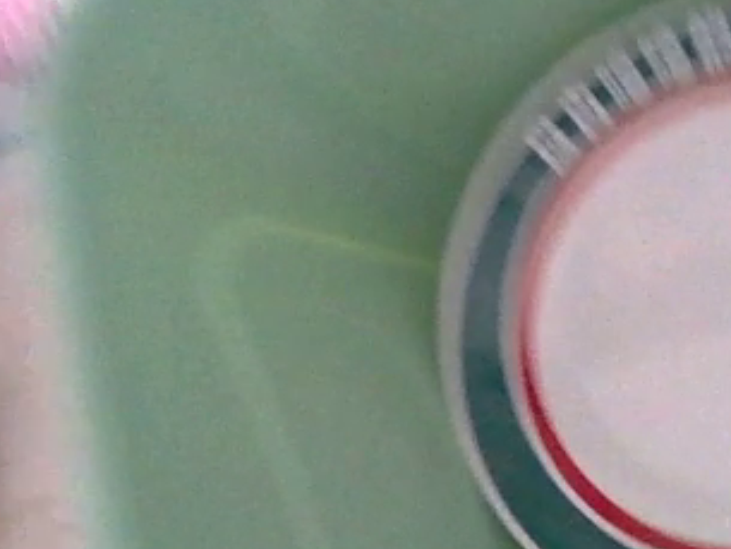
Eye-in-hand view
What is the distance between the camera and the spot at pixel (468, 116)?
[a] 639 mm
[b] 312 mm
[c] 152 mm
b
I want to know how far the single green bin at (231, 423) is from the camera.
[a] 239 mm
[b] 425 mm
a
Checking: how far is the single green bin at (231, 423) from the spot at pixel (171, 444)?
19 mm
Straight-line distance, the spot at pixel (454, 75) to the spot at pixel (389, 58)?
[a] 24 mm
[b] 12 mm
a
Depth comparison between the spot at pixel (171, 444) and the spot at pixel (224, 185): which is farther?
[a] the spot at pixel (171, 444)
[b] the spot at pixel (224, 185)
b
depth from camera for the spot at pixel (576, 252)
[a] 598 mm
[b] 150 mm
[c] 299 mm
c
